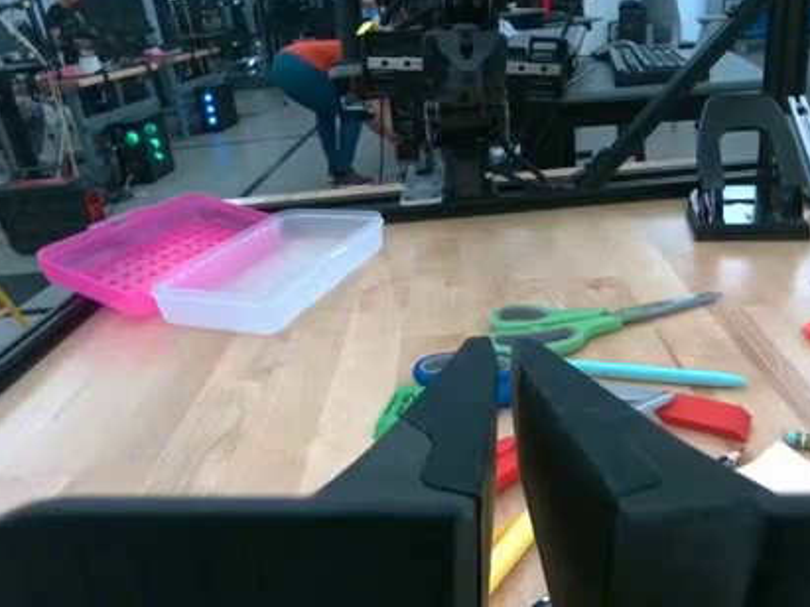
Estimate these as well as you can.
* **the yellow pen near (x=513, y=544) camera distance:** 28.3 centimeters
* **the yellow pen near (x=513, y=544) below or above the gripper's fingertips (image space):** Below
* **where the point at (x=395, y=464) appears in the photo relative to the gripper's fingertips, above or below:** Below
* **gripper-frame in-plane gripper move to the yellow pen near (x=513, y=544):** Right: 1.9 centimeters, then down: 16.1 centimeters
